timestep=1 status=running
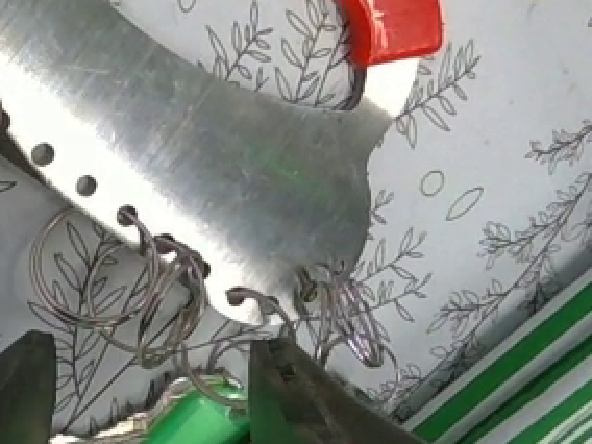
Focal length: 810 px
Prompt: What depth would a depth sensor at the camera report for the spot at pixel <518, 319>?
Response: Roughly 21.4 centimeters from the viewpoint.

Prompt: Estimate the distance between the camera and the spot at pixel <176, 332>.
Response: It's roughly 16.6 centimeters from the lens.

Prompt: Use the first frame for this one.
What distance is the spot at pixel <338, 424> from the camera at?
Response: Roughly 9.9 centimeters from the viewpoint.

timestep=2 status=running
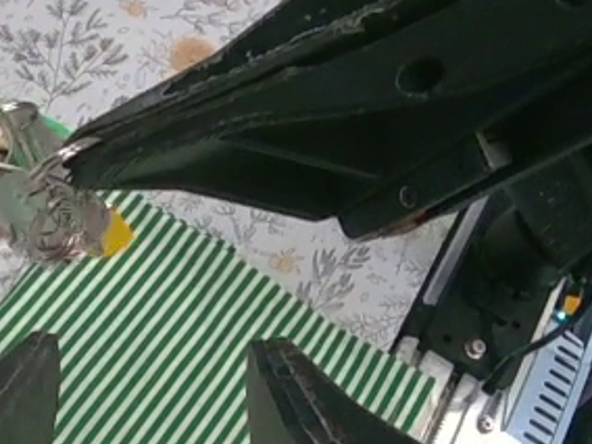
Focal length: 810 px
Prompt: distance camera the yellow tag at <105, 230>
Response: Close to 20.7 centimeters.

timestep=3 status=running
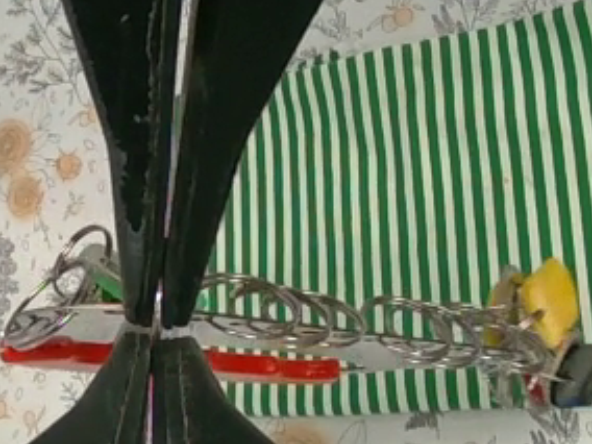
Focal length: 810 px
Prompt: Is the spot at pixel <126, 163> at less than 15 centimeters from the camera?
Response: yes

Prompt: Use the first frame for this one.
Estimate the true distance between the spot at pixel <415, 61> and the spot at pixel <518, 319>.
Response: They're about 7.5 centimeters apart.

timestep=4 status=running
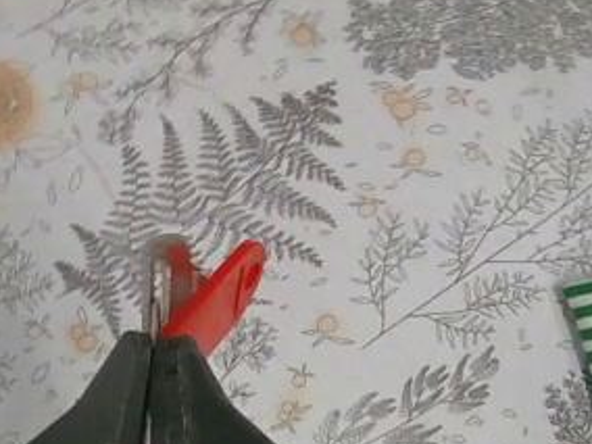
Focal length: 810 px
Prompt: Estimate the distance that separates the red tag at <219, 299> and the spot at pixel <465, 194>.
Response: Approximately 24.1 centimeters.

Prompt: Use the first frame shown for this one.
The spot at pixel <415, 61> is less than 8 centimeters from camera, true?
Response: no

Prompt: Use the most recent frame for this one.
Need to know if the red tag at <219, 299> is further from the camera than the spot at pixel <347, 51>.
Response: no

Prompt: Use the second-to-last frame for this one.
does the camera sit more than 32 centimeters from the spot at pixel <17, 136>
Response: yes

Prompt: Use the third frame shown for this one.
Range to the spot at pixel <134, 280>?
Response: Estimated at 13.0 centimeters.

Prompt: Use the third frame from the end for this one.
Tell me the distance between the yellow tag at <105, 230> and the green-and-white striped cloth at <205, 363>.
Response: About 34.2 centimeters.

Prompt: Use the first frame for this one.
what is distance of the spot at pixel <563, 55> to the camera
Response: 20.2 centimeters, roughly.

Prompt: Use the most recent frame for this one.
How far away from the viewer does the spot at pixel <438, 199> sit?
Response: Estimated at 38.3 centimeters.

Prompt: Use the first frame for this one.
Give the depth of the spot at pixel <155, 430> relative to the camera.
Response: About 16.7 centimeters.

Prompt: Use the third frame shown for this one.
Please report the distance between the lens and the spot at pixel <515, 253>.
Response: Depth: 41.6 centimeters.

